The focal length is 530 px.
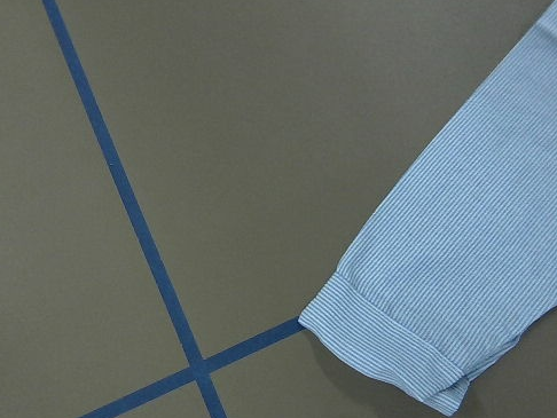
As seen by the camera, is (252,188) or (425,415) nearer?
(425,415)

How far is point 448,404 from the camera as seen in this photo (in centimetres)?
33.4

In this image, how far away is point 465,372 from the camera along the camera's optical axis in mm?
345

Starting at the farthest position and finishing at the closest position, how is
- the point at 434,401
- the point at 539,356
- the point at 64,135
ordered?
the point at 64,135
the point at 539,356
the point at 434,401

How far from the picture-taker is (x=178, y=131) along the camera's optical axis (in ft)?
1.323

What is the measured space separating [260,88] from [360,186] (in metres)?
0.106

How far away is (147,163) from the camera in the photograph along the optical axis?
0.398 meters

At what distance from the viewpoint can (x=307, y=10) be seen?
424 millimetres

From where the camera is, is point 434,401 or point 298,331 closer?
point 434,401

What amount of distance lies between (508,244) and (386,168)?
0.099 metres

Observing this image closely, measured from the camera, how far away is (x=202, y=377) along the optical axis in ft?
1.182

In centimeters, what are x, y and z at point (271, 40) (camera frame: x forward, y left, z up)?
(41.8, 0.6, 13.0)

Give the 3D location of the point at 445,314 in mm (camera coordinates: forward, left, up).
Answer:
(364, -114, -72)

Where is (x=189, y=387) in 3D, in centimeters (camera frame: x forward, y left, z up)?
(35.9, 6.1, -12.3)

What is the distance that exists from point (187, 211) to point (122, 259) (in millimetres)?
58

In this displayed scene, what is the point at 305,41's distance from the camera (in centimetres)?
41.7

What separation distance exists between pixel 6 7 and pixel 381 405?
42.1 centimetres

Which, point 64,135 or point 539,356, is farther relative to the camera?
point 64,135

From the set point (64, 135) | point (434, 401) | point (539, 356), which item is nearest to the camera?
point (434, 401)

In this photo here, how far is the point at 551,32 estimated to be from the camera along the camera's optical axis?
1.350 ft

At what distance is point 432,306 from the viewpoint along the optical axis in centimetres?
36.7

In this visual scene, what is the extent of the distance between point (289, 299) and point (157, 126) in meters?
0.164

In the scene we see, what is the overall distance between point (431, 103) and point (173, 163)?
0.196 metres
